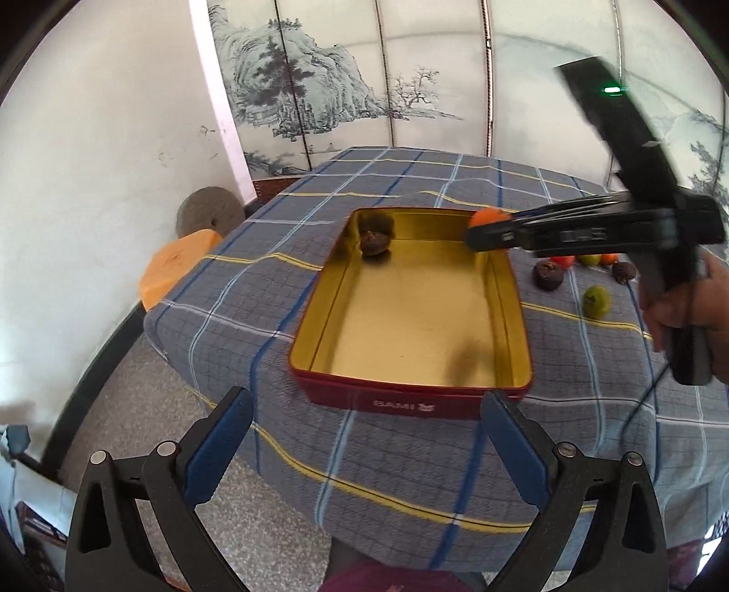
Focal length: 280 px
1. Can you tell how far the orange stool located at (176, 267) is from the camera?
72.0 cm.
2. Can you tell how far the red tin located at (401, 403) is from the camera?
18.6 cm.
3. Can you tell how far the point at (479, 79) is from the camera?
67.3 cm.
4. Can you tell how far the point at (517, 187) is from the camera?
46.7 cm.
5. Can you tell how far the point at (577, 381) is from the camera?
19.0 cm.
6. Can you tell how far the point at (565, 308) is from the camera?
25.2 cm.
